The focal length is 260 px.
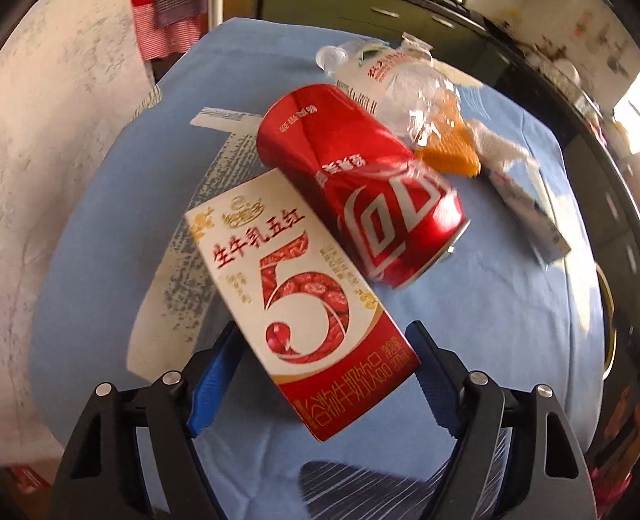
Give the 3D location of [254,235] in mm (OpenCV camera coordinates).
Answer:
(-27, -10, 102)

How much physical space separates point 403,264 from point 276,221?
5.7 cm

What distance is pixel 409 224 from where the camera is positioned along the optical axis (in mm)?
98

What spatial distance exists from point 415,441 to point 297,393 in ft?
0.288

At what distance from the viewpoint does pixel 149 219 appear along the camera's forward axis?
13.6cm

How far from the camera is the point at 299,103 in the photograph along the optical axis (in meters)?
0.113

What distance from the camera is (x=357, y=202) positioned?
104mm

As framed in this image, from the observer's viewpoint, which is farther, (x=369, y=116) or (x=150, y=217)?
(x=150, y=217)

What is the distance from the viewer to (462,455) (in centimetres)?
4.1

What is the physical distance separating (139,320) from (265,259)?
8.7 centimetres

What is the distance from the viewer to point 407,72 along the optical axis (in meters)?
0.127

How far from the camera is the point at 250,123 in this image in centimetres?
18.0

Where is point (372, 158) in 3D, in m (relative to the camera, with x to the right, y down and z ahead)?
(0.022, -0.043, 0.102)

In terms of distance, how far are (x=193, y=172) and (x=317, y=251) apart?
11.6 centimetres

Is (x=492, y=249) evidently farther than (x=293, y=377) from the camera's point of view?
Yes

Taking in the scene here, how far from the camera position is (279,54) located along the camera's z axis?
233 mm

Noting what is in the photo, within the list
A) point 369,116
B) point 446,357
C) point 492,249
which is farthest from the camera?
point 492,249

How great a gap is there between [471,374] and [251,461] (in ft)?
0.358

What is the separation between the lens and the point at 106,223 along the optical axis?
12.9cm

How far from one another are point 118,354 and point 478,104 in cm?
48.8

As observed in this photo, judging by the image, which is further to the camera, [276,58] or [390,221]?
[276,58]

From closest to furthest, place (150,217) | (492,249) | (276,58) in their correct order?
(150,217), (492,249), (276,58)

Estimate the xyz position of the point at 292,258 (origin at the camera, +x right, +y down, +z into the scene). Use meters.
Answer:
(-0.011, -0.001, 0.099)
